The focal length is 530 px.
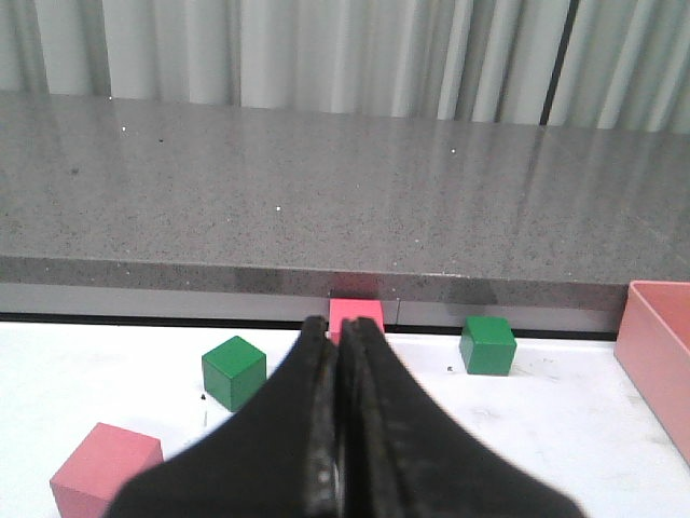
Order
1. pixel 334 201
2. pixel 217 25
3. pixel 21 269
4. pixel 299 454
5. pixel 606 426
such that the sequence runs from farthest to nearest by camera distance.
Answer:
pixel 217 25 > pixel 334 201 > pixel 21 269 > pixel 606 426 > pixel 299 454

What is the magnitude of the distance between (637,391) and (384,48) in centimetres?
81.7

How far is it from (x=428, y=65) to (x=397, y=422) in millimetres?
1160

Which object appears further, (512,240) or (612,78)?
(612,78)

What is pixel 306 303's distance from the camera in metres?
0.65

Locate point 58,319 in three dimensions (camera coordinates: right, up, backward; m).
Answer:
(-0.352, -0.104, -0.654)

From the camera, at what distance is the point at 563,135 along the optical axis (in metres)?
1.13

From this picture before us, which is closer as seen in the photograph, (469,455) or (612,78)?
(469,455)

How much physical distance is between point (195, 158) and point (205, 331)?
345 millimetres

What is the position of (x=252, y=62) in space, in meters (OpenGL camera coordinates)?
(-0.195, 0.362, -1.114)

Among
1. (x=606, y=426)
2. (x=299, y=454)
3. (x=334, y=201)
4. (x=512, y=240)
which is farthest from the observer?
(x=334, y=201)

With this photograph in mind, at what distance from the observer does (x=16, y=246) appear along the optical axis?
0.62 metres

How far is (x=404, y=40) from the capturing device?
1.09 metres

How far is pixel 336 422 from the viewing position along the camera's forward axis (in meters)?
0.10

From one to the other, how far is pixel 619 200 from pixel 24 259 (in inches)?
33.17

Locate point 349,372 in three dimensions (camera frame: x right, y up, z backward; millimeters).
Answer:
(1, -28, -107)

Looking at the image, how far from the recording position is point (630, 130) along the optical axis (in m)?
1.20

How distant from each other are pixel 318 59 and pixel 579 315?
0.76 m

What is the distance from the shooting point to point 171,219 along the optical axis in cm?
69.4

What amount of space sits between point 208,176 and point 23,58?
24.45 inches

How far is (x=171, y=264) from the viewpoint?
0.61 m

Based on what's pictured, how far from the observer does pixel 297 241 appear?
66.8 centimetres

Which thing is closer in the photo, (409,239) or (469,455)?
(469,455)
